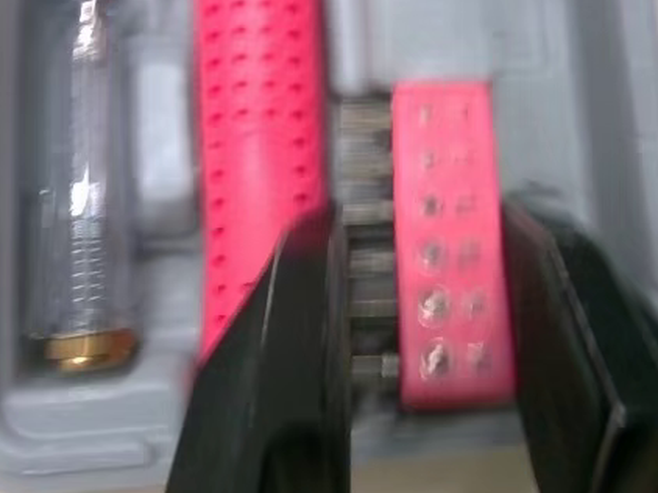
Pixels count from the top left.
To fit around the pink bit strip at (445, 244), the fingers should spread 0.015 metres.
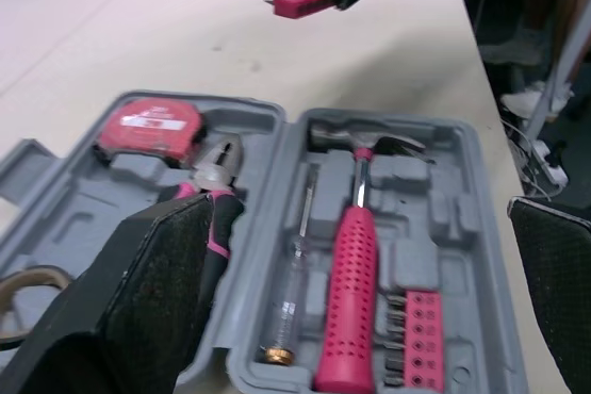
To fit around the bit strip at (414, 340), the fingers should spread 0.025 metres.
